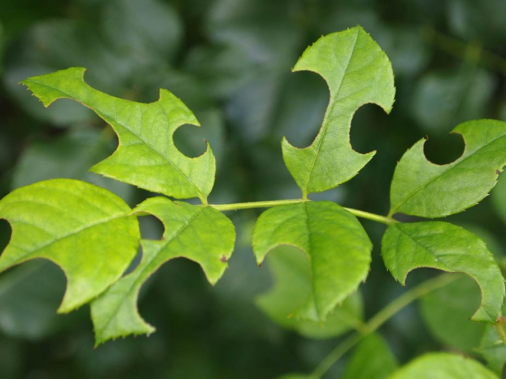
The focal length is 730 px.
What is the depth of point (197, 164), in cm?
17.3
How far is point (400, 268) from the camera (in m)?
0.17
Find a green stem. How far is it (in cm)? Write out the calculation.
Position in the image: (296, 202)
Edge pixels: (209, 204), (396, 221)
Apparent size = √((396 − 209)² + (221 − 204)²) = 188 px
Actual size ≈ 4.5 cm
Distance = focal length × actual size / apparent size = 730 × 4.5 / 188 = 17.5 cm
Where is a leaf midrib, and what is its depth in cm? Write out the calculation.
Position in the image: (125, 126)
Edge pixels: (32, 79), (205, 197)
Apparent size = √((205 − 32)² + (197 − 79)²) = 209 px
Actual size ≈ 4.9 cm
Distance = focal length × actual size / apparent size = 730 × 4.9 / 209 = 17.1 cm
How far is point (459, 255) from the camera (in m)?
0.16
